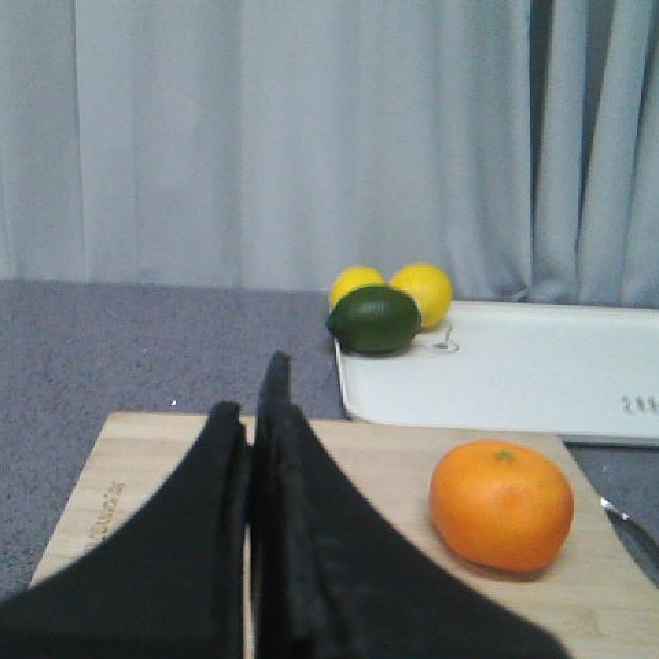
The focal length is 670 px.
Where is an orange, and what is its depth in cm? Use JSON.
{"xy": [501, 500], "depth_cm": 35.6}
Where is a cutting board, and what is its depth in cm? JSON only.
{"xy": [593, 597], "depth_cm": 35.7}
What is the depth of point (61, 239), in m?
0.807
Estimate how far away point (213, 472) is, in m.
0.093
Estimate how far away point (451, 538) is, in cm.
37.6
